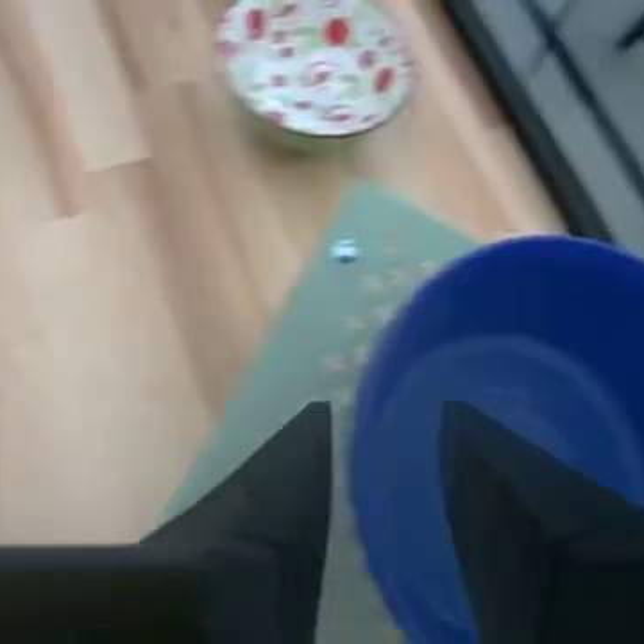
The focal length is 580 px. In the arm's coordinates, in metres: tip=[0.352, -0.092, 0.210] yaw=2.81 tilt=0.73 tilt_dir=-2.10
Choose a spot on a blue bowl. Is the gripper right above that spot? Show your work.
Blue bowl: at (582, 412)
Going straight down, the gripper lands at: (280, 500)
Gap right in the picture ≈ 0.085 m
Gap up in the picture ≈ 0.020 m
Picture right, in the arm's axes = (cos(yaw), sin(yaw)) = (cos(2.81), sin(2.81)) = (-0.946, 0.326)
Picture up, in the arm's axes = (-sin(yaw), cos(yaw)) = (-0.326, -0.946)
Move = gap right × picture right + gap up × picture up = 0.085 × (-0.946, 0.326) + 0.020 × (-0.326, -0.946) = (-0.087, 0.009) m
Target = tip + move = (0.352, -0.092) + (-0.087, 0.009) = (0.265, -0.083) m
Length of the move = √((-0.087)² + 0.009²) = 0.087 m
Lined up (within 0.02 m)? 0.087 ≥ 0.02, so no
